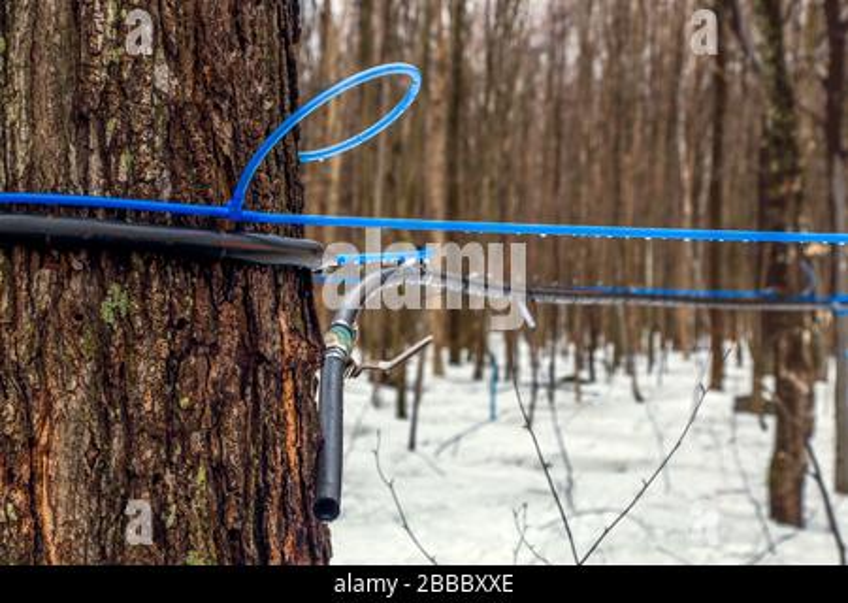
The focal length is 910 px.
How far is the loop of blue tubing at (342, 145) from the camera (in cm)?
96.8
